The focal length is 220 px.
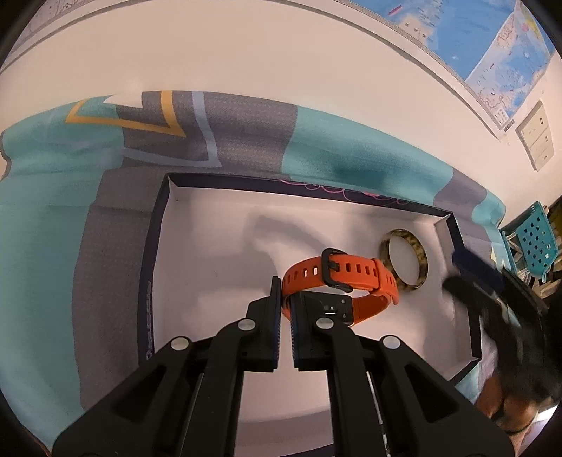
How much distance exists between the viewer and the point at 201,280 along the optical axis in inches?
5.06

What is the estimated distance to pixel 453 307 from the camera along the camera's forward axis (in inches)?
7.13

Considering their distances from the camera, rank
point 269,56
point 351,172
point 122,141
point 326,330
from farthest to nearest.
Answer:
1. point 351,172
2. point 122,141
3. point 269,56
4. point 326,330

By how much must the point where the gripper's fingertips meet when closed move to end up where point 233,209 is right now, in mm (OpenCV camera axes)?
(-36, -47, 23)

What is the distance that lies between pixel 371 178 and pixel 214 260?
0.656 ft

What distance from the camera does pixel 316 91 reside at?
0.168m

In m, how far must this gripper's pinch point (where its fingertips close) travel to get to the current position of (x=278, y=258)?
0.024

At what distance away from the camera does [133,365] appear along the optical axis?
0.296 feet

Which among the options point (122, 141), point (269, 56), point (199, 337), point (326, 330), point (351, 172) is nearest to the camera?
point (326, 330)

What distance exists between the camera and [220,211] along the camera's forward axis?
15.1 cm

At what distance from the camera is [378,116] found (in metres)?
0.189

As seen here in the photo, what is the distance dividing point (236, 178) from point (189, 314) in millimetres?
93

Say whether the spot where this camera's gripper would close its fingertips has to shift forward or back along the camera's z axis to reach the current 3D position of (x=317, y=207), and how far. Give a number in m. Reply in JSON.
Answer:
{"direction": "forward", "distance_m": 0.042}

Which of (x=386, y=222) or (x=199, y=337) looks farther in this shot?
(x=386, y=222)

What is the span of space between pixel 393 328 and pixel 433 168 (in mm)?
215

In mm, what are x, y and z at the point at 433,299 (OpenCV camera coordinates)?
(159, 76, 178)

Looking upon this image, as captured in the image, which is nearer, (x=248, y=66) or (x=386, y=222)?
(x=248, y=66)

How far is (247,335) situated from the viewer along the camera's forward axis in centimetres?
7.2

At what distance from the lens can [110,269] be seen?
11.1 centimetres

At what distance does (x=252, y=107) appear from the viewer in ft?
0.540

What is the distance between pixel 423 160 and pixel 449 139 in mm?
56

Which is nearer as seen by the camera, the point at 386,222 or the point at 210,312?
the point at 210,312

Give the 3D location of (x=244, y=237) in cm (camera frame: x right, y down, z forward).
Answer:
(-2.7, 0.8, 14.9)

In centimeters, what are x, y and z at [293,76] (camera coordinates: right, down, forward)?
(0.9, -13.0, 15.3)

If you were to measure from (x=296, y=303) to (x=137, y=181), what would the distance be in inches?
6.00

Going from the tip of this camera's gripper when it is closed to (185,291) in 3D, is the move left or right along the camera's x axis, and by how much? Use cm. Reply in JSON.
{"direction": "left", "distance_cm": 6.1}

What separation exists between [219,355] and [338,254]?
0.234ft
